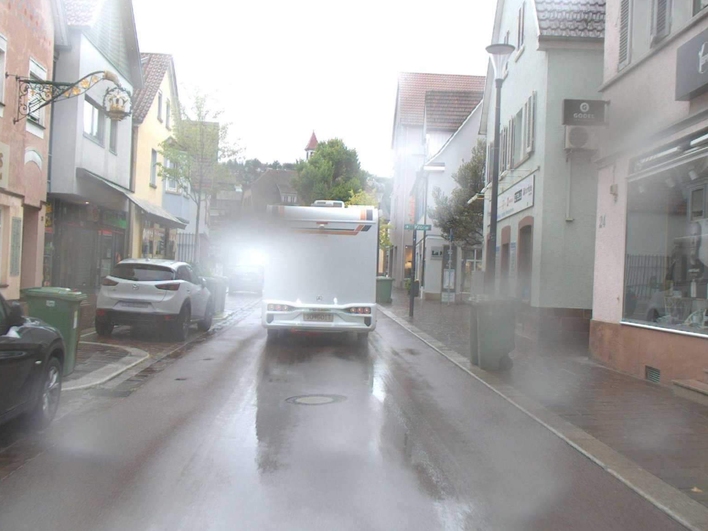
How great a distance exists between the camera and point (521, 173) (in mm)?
19195

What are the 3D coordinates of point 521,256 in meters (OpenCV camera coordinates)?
(4.28, -0.22, 18.97)

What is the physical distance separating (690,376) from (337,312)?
6.57 m

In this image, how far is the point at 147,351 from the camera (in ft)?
40.3

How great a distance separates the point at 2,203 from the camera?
57.8ft

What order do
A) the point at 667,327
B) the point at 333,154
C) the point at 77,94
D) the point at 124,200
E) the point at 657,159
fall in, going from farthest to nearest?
the point at 333,154, the point at 124,200, the point at 77,94, the point at 657,159, the point at 667,327

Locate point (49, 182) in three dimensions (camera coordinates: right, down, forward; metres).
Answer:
(-8.62, -2.25, 20.80)

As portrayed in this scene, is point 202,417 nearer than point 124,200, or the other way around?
point 202,417

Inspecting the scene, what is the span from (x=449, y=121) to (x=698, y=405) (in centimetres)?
3427

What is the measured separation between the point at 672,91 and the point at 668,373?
373 centimetres

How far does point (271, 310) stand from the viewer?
45.8ft

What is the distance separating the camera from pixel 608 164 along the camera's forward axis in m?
12.8

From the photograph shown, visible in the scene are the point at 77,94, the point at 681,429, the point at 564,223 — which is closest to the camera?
the point at 681,429

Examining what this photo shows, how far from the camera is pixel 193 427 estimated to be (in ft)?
22.7

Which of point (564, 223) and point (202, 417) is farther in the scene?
point (564, 223)

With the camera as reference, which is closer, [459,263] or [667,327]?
[667,327]

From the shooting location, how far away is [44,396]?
21.5ft

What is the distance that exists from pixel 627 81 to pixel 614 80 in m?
0.47

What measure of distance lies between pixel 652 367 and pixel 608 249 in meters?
2.54

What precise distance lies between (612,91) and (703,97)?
345 cm

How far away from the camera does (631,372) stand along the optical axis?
37.0 feet

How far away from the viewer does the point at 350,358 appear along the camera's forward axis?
1405 cm

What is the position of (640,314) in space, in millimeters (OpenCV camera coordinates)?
(4487, 731, 11605)
